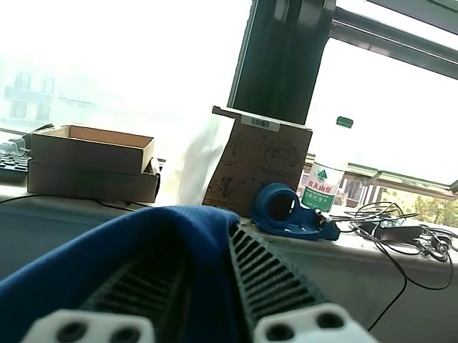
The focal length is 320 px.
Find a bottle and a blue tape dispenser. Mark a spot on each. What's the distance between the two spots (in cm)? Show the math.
Bottle: at (330, 164), depth ≈ 58.9 cm
Blue tape dispenser: at (298, 221), depth ≈ 54.5 cm
Difference across the image ≈ 11.9 cm
Depth difference = 58.9 − 54.5 = 4.4 cm
Total distance = √(difference across the image² + depth difference²) = √(11.9² + 4.4²) = 12.7 cm
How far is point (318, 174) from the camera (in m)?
0.594
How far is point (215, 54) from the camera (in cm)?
104.0
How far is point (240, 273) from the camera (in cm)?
9.9
